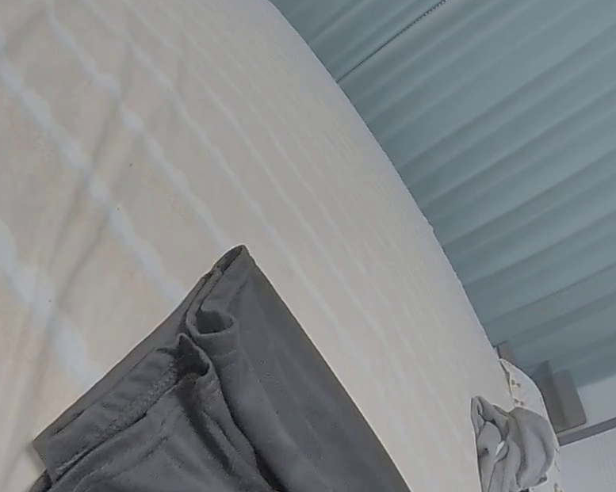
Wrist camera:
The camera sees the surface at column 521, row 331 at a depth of 1884mm.
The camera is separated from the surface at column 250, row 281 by 283mm.
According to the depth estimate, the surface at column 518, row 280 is 1803mm from the camera.
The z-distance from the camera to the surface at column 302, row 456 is 237mm.
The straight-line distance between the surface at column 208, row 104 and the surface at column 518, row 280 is 1751mm.
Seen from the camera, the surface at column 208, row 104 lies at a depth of 392mm.
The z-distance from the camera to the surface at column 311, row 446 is 256mm.
